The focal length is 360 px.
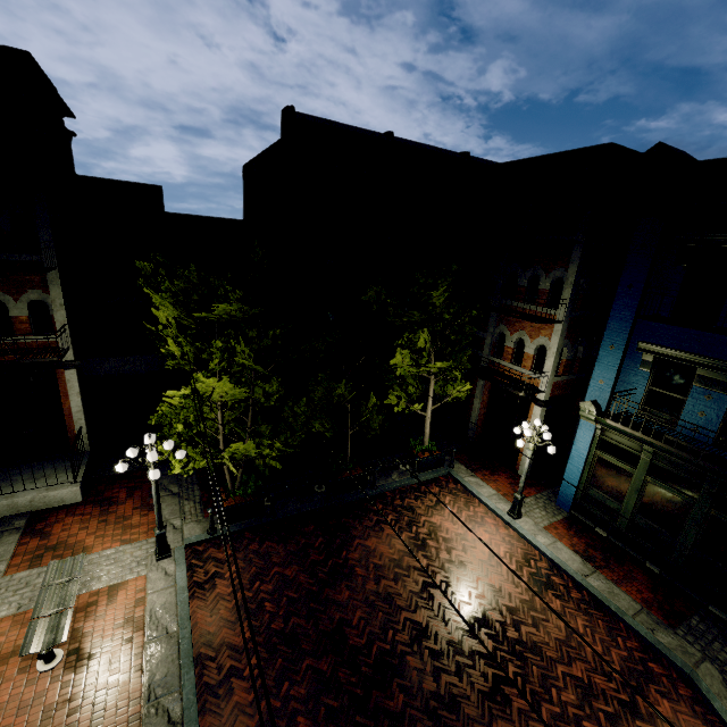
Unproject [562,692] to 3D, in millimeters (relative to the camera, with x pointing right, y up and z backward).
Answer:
(4193, -6916, -7645)

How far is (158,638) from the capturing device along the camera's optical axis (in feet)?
25.8

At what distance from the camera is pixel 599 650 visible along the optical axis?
8531mm

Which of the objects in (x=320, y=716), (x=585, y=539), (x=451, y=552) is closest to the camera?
(x=320, y=716)

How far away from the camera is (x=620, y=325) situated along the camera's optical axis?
36.0 ft

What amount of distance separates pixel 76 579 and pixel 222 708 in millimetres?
4488

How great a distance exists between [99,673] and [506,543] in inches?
419

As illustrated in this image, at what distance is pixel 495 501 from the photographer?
13164 millimetres

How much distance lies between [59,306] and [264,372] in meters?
7.47

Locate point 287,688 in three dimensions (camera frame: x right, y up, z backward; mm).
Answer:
(-1520, -6547, -7312)

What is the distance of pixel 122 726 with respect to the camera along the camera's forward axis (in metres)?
6.48

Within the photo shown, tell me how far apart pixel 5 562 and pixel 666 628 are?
660 inches

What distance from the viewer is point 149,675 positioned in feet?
23.7

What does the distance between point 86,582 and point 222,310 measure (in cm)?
751

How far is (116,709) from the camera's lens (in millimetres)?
6699

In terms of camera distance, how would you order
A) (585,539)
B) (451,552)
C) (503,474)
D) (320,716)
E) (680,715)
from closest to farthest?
(320,716) < (680,715) < (451,552) < (585,539) < (503,474)

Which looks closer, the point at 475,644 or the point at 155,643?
the point at 155,643

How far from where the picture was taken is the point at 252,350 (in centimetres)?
1012

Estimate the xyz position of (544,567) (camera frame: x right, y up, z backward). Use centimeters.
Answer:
(533, -600, -1070)

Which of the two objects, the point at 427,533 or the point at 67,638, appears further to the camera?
the point at 427,533

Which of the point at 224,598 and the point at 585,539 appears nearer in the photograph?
the point at 224,598

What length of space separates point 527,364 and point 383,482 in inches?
288

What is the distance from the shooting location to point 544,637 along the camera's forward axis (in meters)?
8.71
